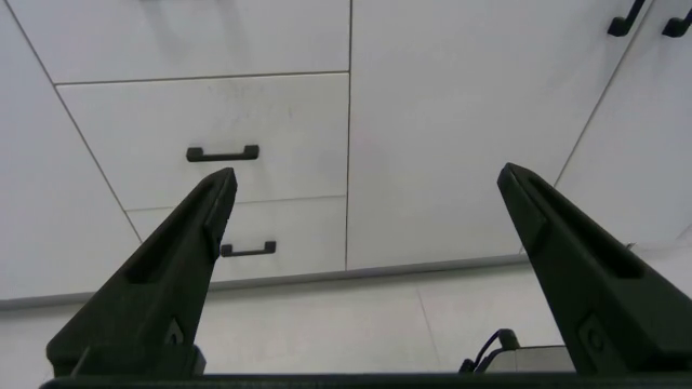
Which object, the white drawers at column 270, row 119 or the spot at pixel column 187, row 37, has more distance to the camera?
white drawers at column 270, row 119

Estimate the distance between the camera and the spot at pixel column 417, row 300. Measure in meters. Digits only.
0.810

How far off is the spot at pixel column 670, row 122 from whoever took this picture, in meters? Digits only.
0.597

The spot at pixel column 130, row 270 is how far from the camera, in meters? Digits only.
0.083

